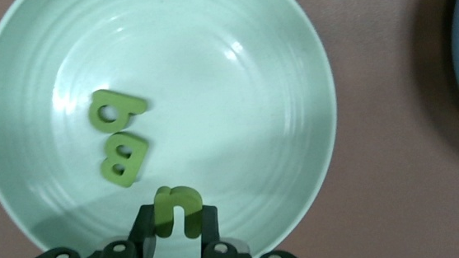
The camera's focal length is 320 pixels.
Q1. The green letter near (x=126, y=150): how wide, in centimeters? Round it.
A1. Just about 2 cm.

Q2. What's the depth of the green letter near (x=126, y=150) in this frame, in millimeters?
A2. About 197 mm.

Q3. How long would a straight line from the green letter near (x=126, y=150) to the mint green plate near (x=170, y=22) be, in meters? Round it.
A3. My estimate is 0.08 m.

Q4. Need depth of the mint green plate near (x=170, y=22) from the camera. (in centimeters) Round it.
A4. Somewhere near 19 cm.

